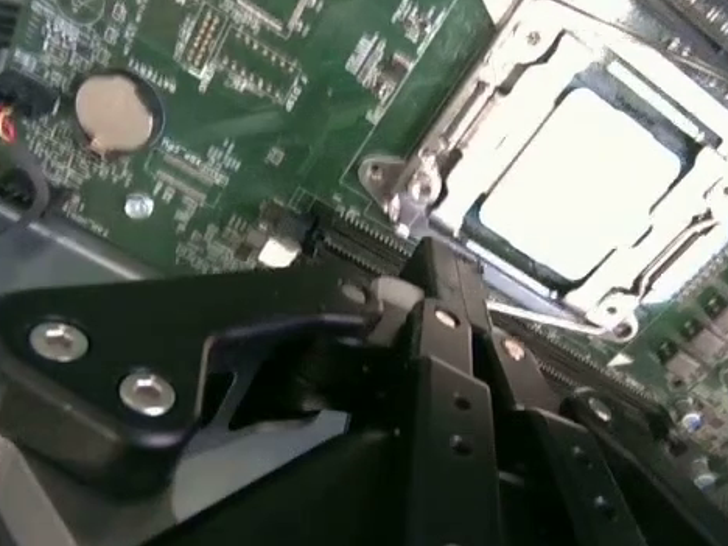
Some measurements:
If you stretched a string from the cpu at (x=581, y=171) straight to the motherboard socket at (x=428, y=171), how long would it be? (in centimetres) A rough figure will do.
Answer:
About 4 centimetres
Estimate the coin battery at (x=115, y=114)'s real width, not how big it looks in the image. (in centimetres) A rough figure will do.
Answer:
About 2 centimetres
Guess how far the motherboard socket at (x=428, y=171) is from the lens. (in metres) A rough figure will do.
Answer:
About 0.17 metres
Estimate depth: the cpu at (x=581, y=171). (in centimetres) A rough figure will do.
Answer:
About 16 centimetres
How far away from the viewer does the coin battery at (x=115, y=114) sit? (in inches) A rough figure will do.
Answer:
About 6 inches
